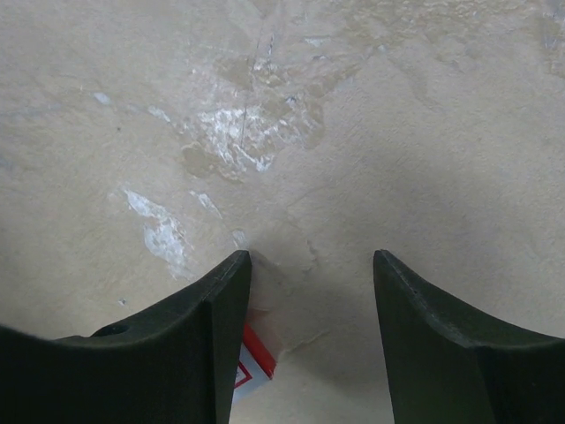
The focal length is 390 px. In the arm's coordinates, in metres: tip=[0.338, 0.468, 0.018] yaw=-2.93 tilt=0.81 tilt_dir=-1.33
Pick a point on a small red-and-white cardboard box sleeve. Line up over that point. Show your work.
Small red-and-white cardboard box sleeve: at (257, 364)
Spot straight below the gripper: (311, 255)
Offset right in the picture ≈ -0.022 m
Offset up in the picture ≈ -0.043 m
Picture right, in the arm's axes = (cos(yaw), sin(yaw)) = (cos(-2.93), sin(-2.93)) = (-0.978, -0.210)
Picture up, in the arm's axes = (-sin(yaw), cos(yaw)) = (0.210, -0.978)
Move = offset right × picture right + offset up × picture up = -0.022 × (-0.978, -0.210) + (-0.043) × (0.210, -0.978) = (0.012, 0.047) m
Goal = tip + move = (0.338, 0.468) + (0.012, 0.047) = (0.350, 0.515) m
Length of the move = √(0.012² + 0.047²) = 0.049 m
Already lined up (within 0.02 m)? 0.049 ≥ 0.02, so no
